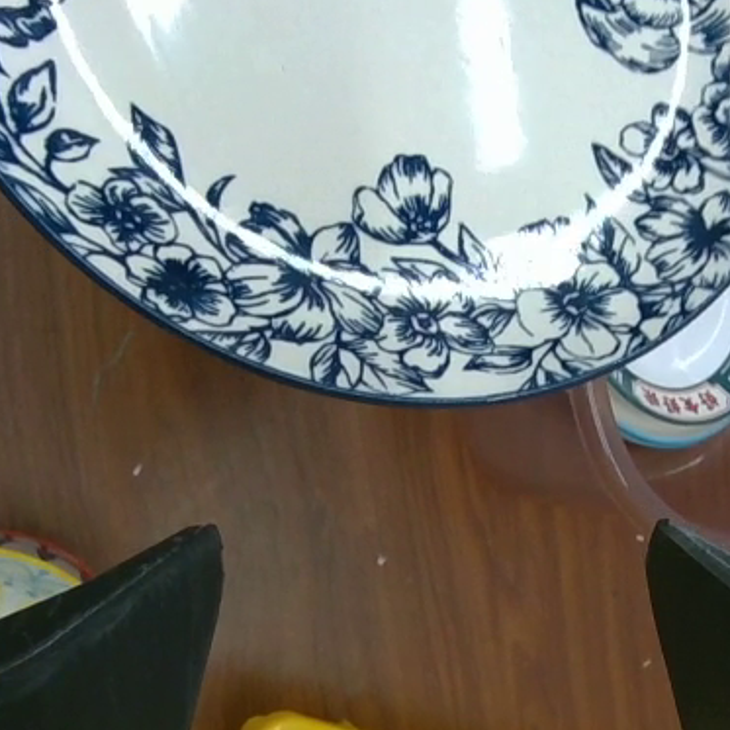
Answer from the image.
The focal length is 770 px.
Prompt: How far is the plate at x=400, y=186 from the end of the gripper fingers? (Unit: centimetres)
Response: Estimated at 8.6 cm.

